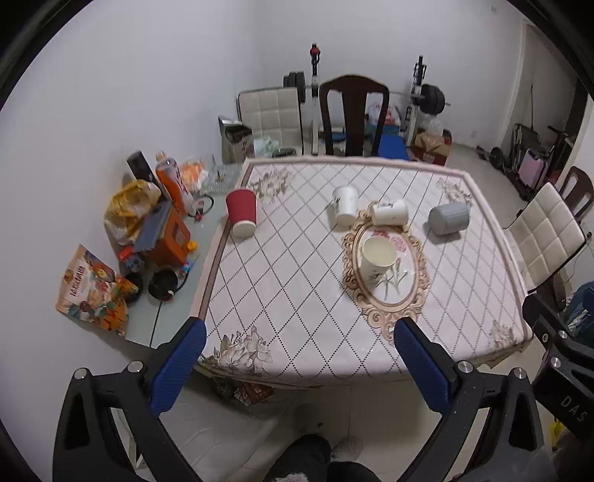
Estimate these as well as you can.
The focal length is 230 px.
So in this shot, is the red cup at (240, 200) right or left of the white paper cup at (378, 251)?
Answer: left
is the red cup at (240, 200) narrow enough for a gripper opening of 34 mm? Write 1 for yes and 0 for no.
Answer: 0
